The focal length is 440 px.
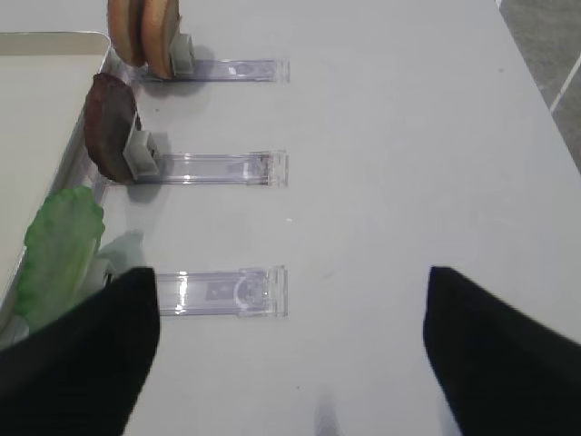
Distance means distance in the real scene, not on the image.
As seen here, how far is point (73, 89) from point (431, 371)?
0.454 m

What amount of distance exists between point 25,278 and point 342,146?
29.0 centimetres

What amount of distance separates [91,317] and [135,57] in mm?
408

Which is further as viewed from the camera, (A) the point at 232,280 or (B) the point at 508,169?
(B) the point at 508,169

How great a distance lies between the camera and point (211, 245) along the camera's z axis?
1.213 ft

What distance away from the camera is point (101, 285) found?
310 mm

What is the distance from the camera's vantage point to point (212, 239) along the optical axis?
1.225 feet

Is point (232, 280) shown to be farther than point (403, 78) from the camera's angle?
No

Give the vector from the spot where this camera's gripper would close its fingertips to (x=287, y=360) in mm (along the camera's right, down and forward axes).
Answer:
(-4, 85, 191)

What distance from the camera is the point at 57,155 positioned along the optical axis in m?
0.432

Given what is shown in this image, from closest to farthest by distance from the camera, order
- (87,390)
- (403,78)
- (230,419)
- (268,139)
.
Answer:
(87,390), (230,419), (268,139), (403,78)

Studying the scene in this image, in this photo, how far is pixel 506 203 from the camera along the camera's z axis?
39.4 centimetres

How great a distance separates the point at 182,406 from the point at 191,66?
34.9 centimetres

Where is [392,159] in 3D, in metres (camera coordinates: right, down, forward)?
(0.095, -0.043, 0.425)

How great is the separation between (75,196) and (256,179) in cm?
15.8

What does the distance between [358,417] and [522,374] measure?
0.793 ft

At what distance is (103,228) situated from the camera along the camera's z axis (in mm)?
343

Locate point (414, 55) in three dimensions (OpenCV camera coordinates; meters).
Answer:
(0.142, -0.173, 0.522)

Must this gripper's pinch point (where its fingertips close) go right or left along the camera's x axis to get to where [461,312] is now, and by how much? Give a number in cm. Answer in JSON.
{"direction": "right", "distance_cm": 3.8}

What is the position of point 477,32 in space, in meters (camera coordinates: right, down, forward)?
(0.228, -0.212, 0.552)

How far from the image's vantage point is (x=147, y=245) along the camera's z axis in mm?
371

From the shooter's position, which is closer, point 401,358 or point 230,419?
point 230,419

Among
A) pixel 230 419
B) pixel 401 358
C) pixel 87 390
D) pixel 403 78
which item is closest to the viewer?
pixel 87 390

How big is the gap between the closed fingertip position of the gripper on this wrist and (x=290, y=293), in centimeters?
22.6

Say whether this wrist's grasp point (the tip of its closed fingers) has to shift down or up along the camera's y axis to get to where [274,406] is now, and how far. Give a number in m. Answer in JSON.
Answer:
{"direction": "down", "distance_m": 0.109}

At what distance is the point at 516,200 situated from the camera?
1.299 feet

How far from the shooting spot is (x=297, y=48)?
1.752 ft
